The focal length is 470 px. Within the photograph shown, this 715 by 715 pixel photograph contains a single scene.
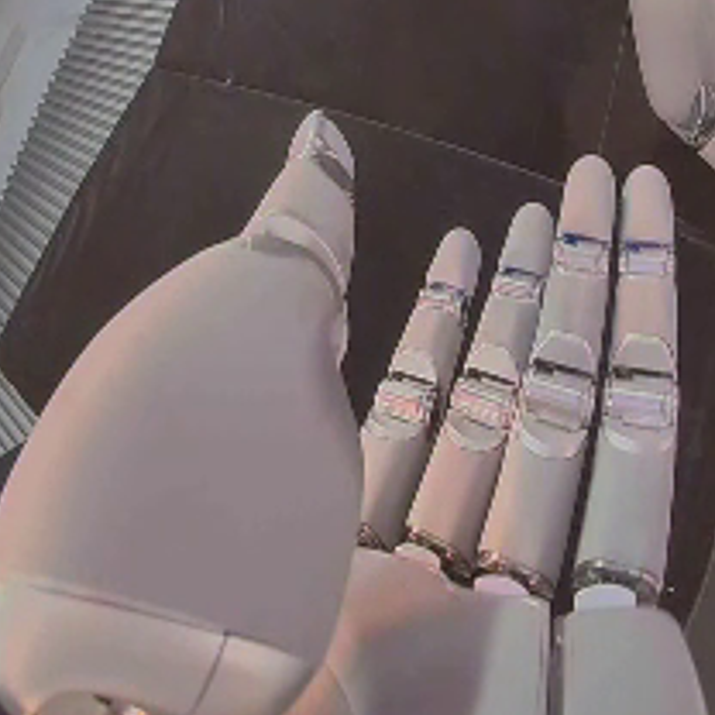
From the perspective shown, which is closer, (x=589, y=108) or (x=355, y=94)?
(x=589, y=108)

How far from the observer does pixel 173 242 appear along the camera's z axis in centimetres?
86.7

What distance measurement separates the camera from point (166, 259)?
2.816 ft

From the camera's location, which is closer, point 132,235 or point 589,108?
point 589,108

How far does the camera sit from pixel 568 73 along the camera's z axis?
702 mm

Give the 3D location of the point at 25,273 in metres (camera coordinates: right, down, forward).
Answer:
(-0.923, -0.167, 1.086)

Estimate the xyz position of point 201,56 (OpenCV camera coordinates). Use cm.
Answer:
(-35.6, -55.2, 93.9)

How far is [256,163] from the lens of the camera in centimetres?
84.9

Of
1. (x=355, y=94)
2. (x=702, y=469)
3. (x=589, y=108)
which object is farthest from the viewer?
(x=355, y=94)

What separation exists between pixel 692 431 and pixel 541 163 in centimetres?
40.4

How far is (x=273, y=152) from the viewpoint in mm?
841

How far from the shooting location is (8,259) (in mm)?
1119

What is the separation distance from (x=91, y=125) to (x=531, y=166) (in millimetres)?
1122

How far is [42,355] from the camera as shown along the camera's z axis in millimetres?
901

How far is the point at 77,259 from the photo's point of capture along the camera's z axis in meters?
0.928

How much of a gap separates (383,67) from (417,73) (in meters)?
0.069

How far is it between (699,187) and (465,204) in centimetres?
38.9

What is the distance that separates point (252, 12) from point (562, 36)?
2.162 ft

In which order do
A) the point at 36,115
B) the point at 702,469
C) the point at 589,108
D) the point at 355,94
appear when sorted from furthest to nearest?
the point at 36,115 > the point at 355,94 > the point at 589,108 > the point at 702,469

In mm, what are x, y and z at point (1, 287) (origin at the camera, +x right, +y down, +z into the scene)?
(-1041, -139, 1113)

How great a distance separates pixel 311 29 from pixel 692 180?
2.462 feet

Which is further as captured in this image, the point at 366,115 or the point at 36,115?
the point at 36,115

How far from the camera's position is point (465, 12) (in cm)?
76.9
